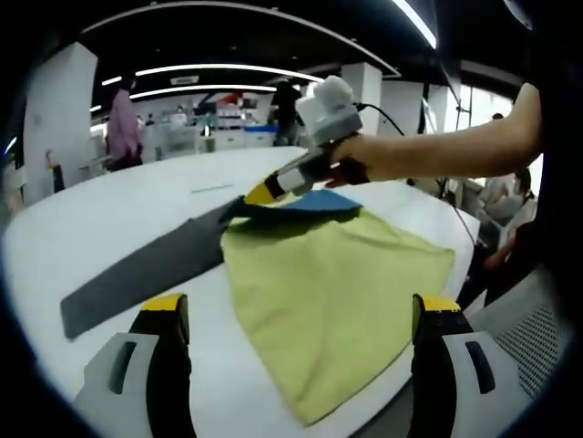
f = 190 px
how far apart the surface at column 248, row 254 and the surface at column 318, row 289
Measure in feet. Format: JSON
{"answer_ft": 0.4}
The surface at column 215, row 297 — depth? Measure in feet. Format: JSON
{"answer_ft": 0.6}
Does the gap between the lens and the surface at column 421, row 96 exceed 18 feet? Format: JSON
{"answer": false}
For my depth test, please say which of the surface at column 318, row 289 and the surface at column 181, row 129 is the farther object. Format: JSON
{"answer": "surface at column 181, row 129"}
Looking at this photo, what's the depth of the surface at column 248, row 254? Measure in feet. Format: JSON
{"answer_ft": 0.9}
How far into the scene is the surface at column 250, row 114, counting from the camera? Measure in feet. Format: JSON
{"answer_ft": 16.7}
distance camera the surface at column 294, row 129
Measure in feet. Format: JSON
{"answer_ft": 7.9}
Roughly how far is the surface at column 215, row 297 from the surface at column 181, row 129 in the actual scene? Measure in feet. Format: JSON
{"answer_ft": 7.5}
